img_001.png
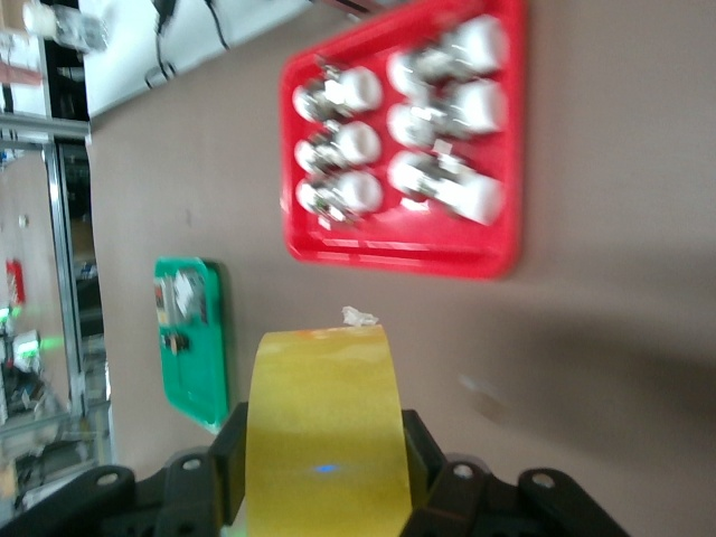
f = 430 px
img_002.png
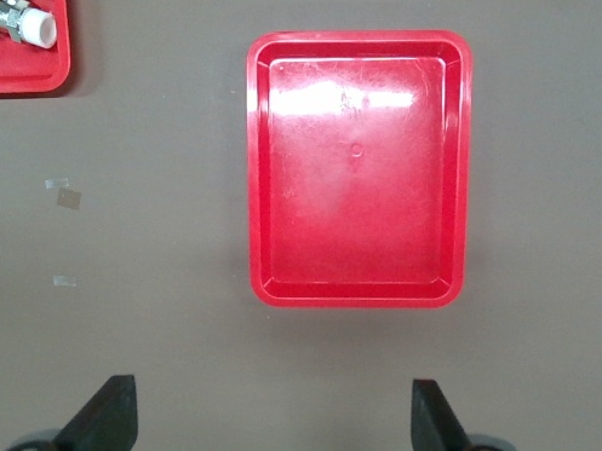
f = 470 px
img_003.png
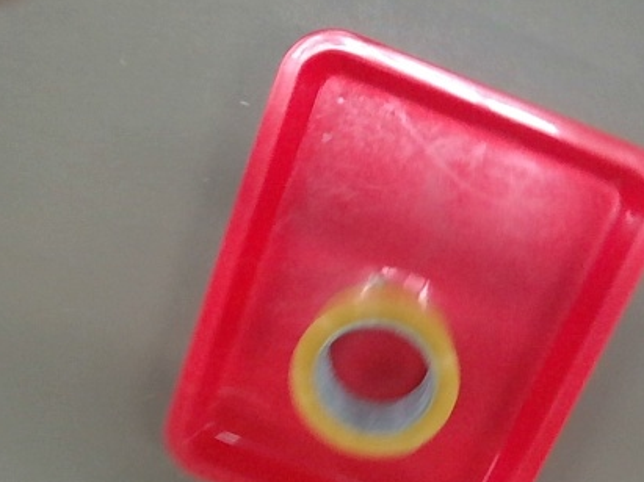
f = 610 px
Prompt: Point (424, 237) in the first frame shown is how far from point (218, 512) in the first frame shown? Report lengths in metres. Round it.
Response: 0.38

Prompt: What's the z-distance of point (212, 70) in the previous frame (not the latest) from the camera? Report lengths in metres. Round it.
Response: 0.58

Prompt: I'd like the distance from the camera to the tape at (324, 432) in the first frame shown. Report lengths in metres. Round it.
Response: 0.13

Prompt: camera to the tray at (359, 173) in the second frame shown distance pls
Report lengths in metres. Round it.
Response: 0.59

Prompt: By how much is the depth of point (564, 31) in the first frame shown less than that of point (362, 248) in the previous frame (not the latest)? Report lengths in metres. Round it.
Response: 0.25

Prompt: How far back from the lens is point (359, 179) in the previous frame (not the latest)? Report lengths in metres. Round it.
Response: 0.59

